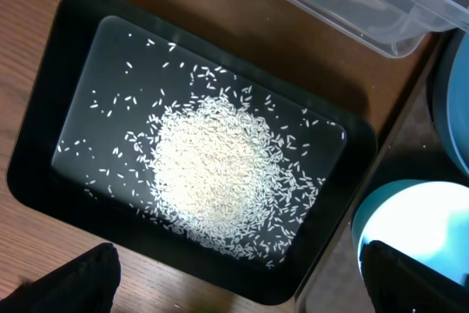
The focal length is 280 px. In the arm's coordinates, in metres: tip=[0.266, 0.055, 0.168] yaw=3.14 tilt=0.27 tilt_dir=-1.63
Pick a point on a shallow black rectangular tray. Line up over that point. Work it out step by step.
Shallow black rectangular tray: at (42, 189)
Where the gripper would land: (234, 159)
Offset right in the image ≈ -0.179 m
Offset up in the image ≈ -0.027 m
Image right, in the arm's axes = (cos(yaw), sin(yaw)) = (cos(3.14), sin(3.14)) = (-1.000, 0.002)
Image up, in the arm's axes = (-sin(yaw), cos(yaw)) = (-0.002, -1.000)
Move = offset right · image right + offset up · image up = -0.179 · (-1.000, 0.002) + (-0.027) · (-0.002, -1.000) = (0.179, 0.027) m
Goal = tip + move = (0.266, 0.055) + (0.179, 0.027) = (0.445, 0.082) m
Distance to move = √(0.179² + 0.027²) = 0.181 m
Lined up already (within 0.02 m)? 0.181 ≥ 0.02, so no
